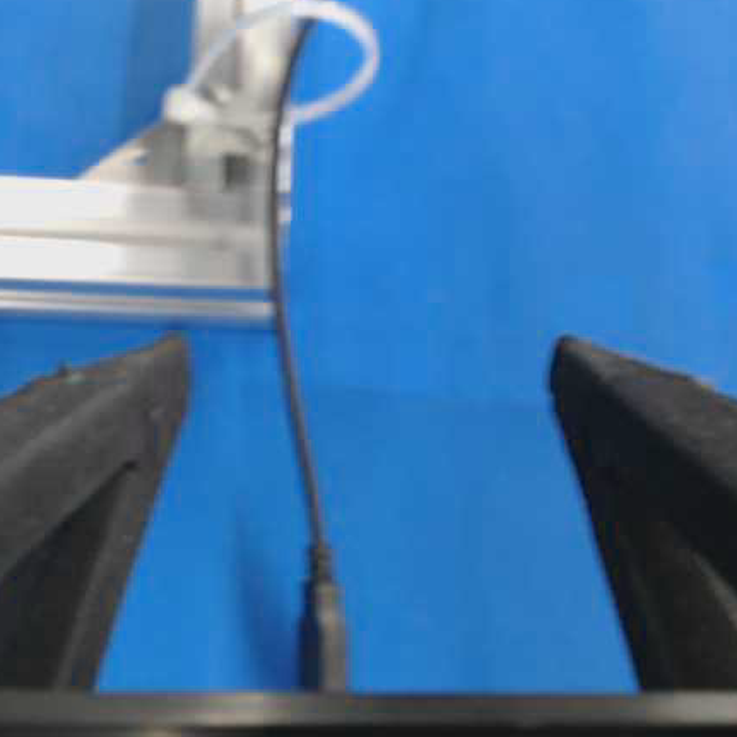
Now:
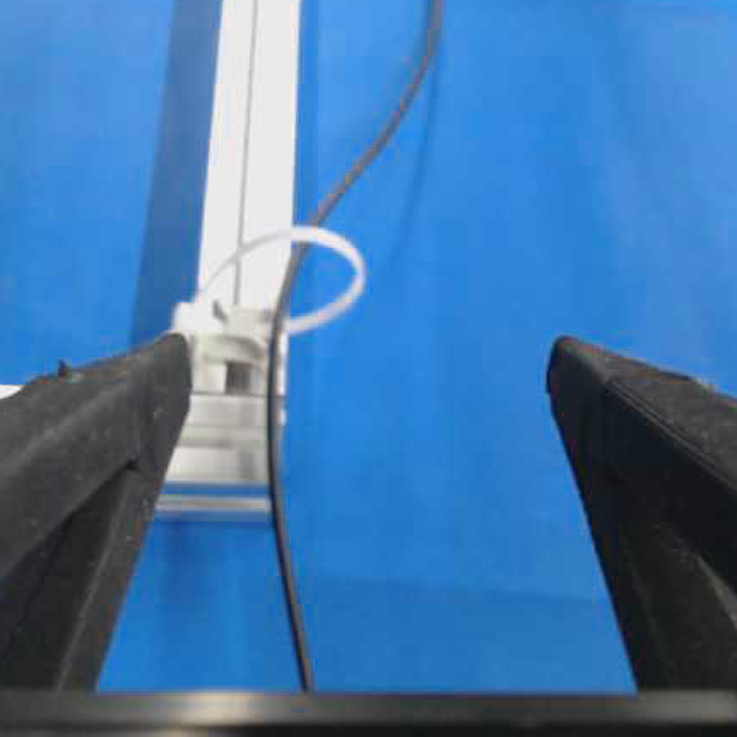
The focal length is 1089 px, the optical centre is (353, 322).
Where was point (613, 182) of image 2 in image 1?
out of view
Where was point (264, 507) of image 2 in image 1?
[265, 311]
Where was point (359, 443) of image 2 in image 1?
[369, 245]
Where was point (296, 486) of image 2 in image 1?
[300, 290]
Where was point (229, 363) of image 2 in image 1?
[227, 156]
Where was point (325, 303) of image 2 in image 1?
[334, 88]
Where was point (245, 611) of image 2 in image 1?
[245, 421]
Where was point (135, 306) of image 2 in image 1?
[124, 91]
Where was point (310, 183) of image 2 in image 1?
out of view
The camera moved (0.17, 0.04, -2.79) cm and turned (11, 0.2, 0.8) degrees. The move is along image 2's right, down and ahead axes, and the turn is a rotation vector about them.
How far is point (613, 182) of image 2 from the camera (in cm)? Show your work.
Match in image 1: out of view, so can't triangulate
Depth by eye ≈ 43.5 cm
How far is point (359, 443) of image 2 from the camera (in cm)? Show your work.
Match in image 1: (369, 245)
Lens distortion: small
With the camera's turn undone = (369, 245) rotated by (-11, -0.2, -0.8) degrees = (366, 455)
Parallax in y = 455 − 443 = 12 px
Pixels from centre = 455 − 322 = 133 px
Depth = (focal length × move down − pixels from centre × move ahead) ÷ parallax = (1089 × 0.04 − 133 × (-2.79)) ÷ 12 = (43.56 − (-371.07)) ÷ 12 = 414.63 ÷ 12 = 34.6 cm
